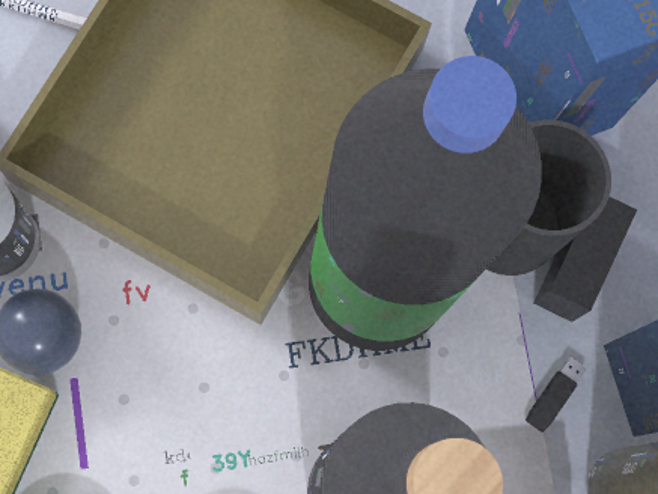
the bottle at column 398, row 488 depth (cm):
39.2
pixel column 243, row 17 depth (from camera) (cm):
71.2
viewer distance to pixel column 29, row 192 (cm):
67.4
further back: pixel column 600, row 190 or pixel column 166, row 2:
pixel column 166, row 2
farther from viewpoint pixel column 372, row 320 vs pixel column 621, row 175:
pixel column 621, row 175
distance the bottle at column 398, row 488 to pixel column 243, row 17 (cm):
40.9
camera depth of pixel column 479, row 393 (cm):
66.5
